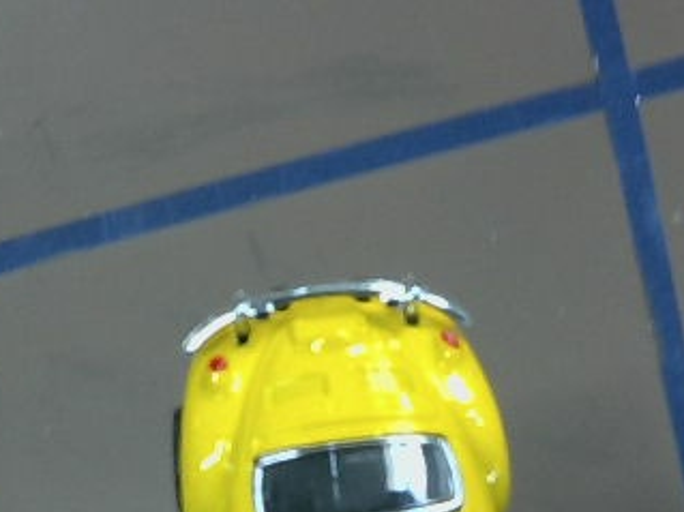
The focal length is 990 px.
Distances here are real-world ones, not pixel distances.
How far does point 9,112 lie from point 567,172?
0.177m

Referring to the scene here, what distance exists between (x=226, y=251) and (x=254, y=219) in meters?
0.014

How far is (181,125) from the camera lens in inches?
12.21

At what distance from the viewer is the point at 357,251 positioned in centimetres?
32.1

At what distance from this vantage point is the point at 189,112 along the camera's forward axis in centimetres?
30.9

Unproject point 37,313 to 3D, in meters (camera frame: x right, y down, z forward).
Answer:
(-0.101, 0.019, 0.322)

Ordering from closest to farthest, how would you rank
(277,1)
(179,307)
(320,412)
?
(320,412), (277,1), (179,307)

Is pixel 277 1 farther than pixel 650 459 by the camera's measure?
No

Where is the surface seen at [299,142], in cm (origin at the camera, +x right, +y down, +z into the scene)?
(-1.4, -3.6, 31.2)

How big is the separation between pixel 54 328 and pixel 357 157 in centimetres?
11.5

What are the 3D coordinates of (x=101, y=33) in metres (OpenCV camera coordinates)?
(-0.074, -0.069, 0.303)

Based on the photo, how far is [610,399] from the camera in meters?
0.335

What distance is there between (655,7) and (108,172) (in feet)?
0.578

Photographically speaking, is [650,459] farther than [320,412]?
Yes

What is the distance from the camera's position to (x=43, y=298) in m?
0.321

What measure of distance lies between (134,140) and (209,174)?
26 mm

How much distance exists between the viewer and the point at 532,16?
30.5cm

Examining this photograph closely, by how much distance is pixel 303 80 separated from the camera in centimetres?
30.8

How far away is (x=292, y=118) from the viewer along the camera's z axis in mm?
311

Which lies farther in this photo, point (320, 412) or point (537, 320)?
point (537, 320)

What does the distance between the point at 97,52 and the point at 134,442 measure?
130 millimetres

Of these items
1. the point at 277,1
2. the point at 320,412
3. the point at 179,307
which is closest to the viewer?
the point at 320,412

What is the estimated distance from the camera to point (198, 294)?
32.3 cm
